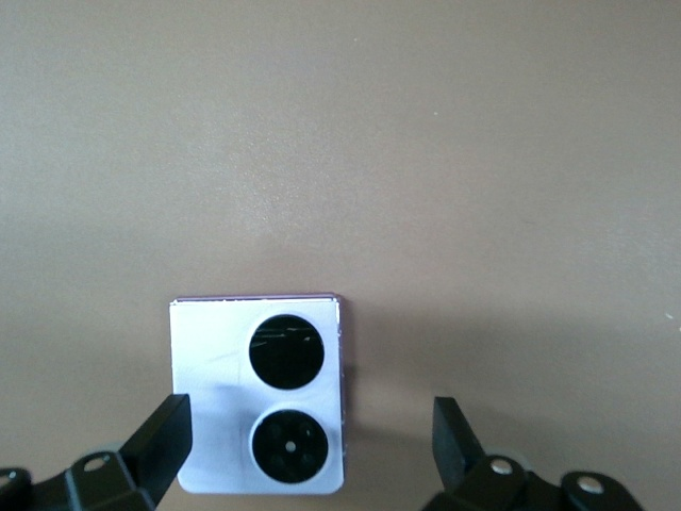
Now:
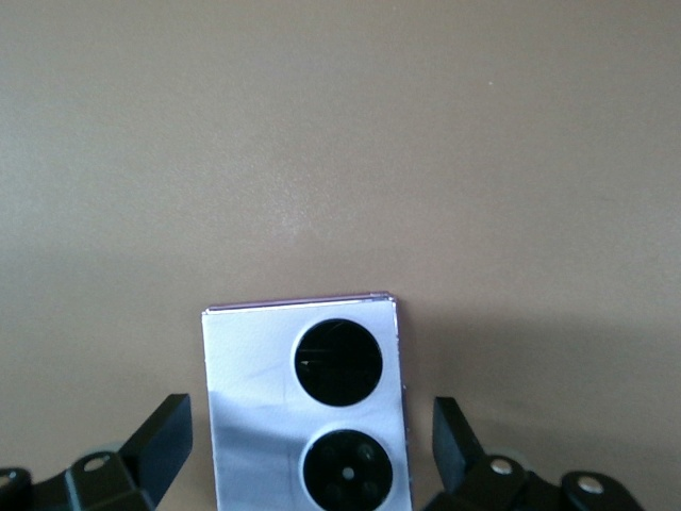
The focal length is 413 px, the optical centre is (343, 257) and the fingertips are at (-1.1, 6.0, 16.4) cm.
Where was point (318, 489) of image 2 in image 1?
[264, 459]
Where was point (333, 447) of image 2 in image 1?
[278, 424]
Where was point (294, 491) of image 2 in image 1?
[243, 460]
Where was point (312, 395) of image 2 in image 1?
[262, 379]
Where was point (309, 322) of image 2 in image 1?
[262, 316]
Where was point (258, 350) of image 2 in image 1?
[217, 339]
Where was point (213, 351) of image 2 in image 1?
[178, 338]
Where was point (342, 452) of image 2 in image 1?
[286, 429]
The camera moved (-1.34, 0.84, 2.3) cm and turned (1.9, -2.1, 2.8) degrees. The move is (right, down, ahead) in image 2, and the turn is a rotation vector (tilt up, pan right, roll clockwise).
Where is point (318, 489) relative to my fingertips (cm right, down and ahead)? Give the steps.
In image 1: (264, 459)
Lens distortion: small
With the camera's turn undone = (264, 459) rotated by (-1.9, 2.1, -2.8) degrees = (289, 478)
Disparity in x = 289 - 318 = -29 px
Pixels from centre = 289 - 343 = -54 px
Depth = (focal length · move right - pixels from centre · move ahead) / disparity = (413 · (-1.34) - (-54) · 2.3) / (-29) = (-553.42 - (-124.2)) / (-29) = -429.22 / (-29) = 14.8 cm
Right of the camera = (x - centre x) · depth / focal length = (318 - 343) · 14.8 / 413 = -0.9 cm
Down from the camera = (y - centre y) · depth / focal length = (489 - 257) · 14.8 / 413 = 8.3 cm
Offset = (right, down, depth) - fingertips = (-0.9, 8.3, 14.8) - (-1.1, 6.0, 16.4) = (0.2, 2.3, -1.6) cm
Would closing now pinch that exact spot? no
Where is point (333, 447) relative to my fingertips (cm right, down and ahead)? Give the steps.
In image 1: (278, 424)
Lens distortion: small
With the camera's turn undone = (278, 424) rotated by (-1.9, 2.1, -2.8) degrees = (301, 442)
Disparity in x = 301 - 333 = -32 px
Pixels from centre = 301 - 343 = -42 px
Depth = (focal length · move right - pixels from centre · move ahead) / disparity = (413 · (-1.34) - (-42) · 2.3) / (-32) = (-553.42 - (-96.6)) / (-32) = -456.82 / (-32) = 14.3 cm
Right of the camera = (x - centre x) · depth / focal length = (333 - 343) · 14.3 / 413 = -0.3 cm
Down from the camera = (y - centre y) · depth / focal length = (447 - 257) · 14.3 / 413 = 6.6 cm
Offset = (right, down, depth) - fingertips = (-0.3, 6.6, 14.3) - (-1.1, 6.0, 16.4) = (0.8, 0.6, -2.1) cm
Would closing now pinch that exact spot? yes
